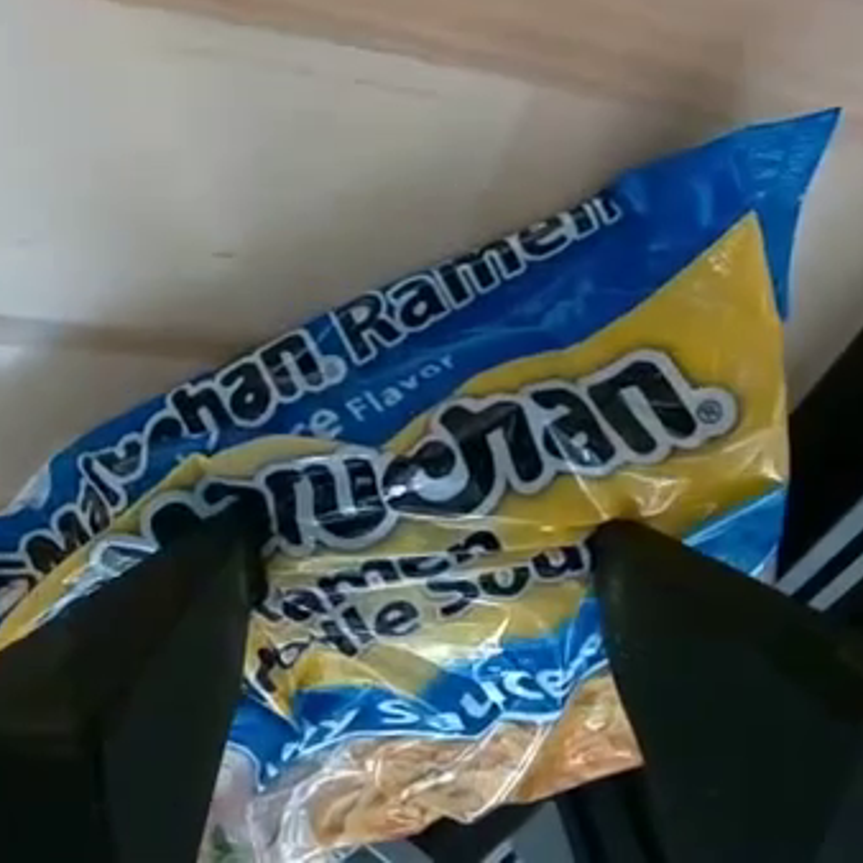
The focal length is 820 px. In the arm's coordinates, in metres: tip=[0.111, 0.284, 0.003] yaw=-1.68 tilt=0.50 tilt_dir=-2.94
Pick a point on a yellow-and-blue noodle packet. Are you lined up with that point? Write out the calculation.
Yellow-and-blue noodle packet: at (412, 458)
Spot straight below the gripper: (418, 548)
Offset right in the image ≈ 0.000 m
Offset up in the image ≈ 0.013 m
Image right, in the arm's axes = (cos(yaw), sin(yaw)) = (cos(-1.68), sin(-1.68)) = (-0.109, -0.994)
Image up, in the arm's axes = (-sin(yaw), cos(yaw)) = (0.994, -0.109)
Move = offset right × image right + offset up × image up = 0.000 × (-0.109, -0.994) + 0.013 × (0.994, -0.109) = (0.013, -0.001) m
New position = tip + move = (0.111, 0.284) + (0.013, -0.001) = (0.124, 0.283) m
Length of the move = √(0.013² + (-0.001)²) = 0.013 m
Lined up (within 0.02 m)? 0.013 < 0.02, so yes
